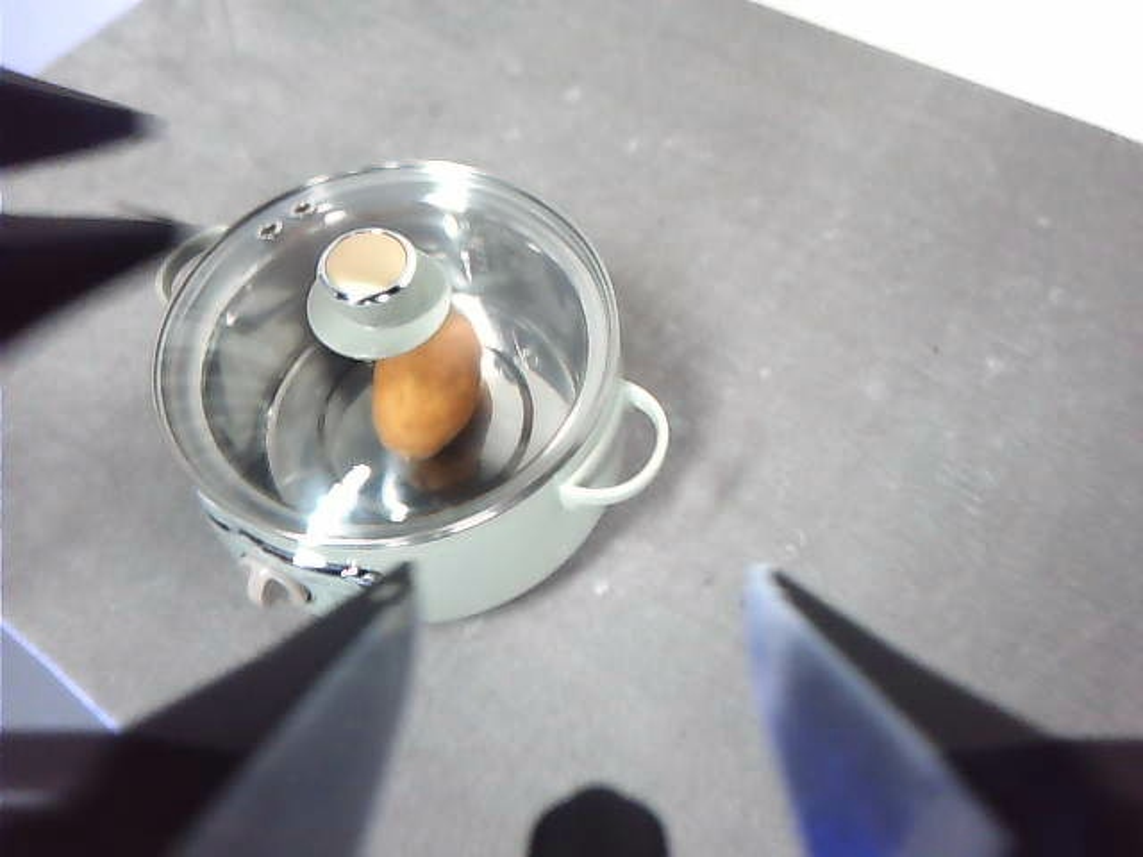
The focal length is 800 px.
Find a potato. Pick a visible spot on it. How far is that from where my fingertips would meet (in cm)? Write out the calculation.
Where the fingertips would meet: pixel (584, 581), depth ≈ 13.4 cm
Potato: pixel (425, 397), depth ≈ 44.1 cm
Ahead = object depth − fingertip depth = 44.1 − 13.4 = 30.7 cm
Right of the fingertips ≈ -8.7 cm
Down from the fingertips ≈ -4.2 cm
Total distance = √(ahead² + right² + down²) = √(30.7² + (-8.7)² + (-4.2)²) = 32.2 cm
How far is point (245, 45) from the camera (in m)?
0.75
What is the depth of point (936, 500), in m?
0.52
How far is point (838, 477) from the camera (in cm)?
52.5
